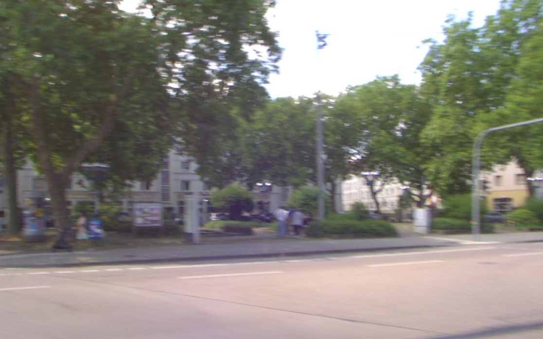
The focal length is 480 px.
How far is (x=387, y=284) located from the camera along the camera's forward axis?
395 inches

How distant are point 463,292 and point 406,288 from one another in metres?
1.05

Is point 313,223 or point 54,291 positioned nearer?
point 54,291

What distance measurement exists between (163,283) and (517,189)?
2836 inches

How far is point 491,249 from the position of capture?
20.4 m

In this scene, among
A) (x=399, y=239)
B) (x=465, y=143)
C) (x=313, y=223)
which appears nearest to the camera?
(x=399, y=239)

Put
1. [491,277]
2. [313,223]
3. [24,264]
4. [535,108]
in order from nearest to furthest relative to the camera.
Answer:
[491,277] < [24,264] < [313,223] < [535,108]

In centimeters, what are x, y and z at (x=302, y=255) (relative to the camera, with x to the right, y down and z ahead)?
(122, 325, 1859)

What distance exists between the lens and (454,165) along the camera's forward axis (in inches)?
2249

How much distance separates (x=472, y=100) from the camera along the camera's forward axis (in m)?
52.3

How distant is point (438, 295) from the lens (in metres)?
8.48

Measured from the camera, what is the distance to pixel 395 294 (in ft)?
28.4

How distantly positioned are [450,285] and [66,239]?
600 inches

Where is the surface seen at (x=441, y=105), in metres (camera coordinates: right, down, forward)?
(18.85, -6.81, 54.81)

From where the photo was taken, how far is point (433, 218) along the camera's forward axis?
32.1 meters

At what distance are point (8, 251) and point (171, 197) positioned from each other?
187 feet

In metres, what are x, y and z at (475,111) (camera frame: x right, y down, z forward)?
(20.96, -5.74, 50.82)

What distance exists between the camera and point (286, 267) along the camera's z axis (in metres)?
14.0

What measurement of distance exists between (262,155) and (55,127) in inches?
1068

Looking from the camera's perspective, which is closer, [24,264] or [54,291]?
[54,291]

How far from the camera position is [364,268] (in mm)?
13413

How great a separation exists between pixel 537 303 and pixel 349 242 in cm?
1564

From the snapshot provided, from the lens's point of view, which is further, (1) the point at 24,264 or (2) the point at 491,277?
(1) the point at 24,264
